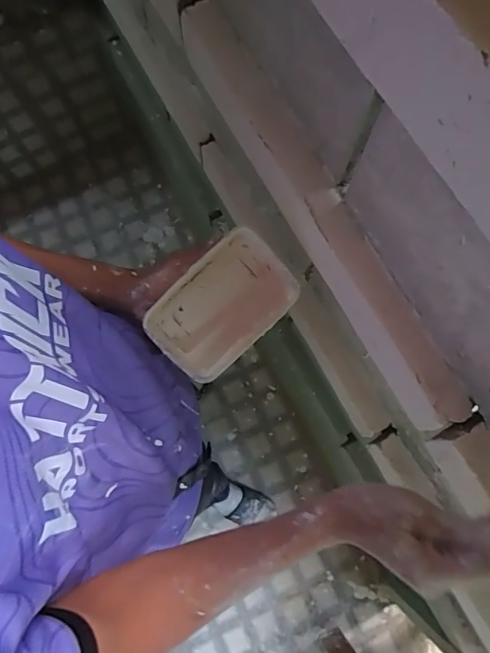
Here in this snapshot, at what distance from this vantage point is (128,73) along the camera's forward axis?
1.188 meters

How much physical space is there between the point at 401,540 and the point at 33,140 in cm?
162.4

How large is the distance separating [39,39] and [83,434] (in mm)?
1212

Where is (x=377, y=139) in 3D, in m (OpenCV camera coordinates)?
(0.118, -0.167, 0.400)

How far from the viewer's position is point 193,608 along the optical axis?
38.3 centimetres

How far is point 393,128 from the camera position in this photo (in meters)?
0.368

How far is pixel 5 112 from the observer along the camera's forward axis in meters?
1.348

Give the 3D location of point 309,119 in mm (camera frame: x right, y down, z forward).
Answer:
(75, -240, 524)

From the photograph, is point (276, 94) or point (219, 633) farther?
point (219, 633)

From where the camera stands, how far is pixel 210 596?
1.268 feet

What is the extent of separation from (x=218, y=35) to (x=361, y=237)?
31.6 cm

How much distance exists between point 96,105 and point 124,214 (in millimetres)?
363

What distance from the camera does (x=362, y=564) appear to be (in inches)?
56.35

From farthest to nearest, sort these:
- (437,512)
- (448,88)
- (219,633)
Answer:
(219,633) → (437,512) → (448,88)

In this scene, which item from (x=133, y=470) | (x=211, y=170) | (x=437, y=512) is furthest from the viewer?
(x=211, y=170)

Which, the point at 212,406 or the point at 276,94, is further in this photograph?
the point at 212,406

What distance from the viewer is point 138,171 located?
169.4cm

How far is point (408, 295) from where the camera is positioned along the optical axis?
480 millimetres

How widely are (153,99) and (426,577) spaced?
116.8cm

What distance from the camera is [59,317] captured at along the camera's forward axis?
0.402 metres

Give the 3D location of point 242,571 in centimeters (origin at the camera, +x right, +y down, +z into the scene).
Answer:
(-0.2, 21.0, 38.5)

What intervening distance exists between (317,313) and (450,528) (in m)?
0.448

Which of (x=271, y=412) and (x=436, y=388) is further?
(x=271, y=412)
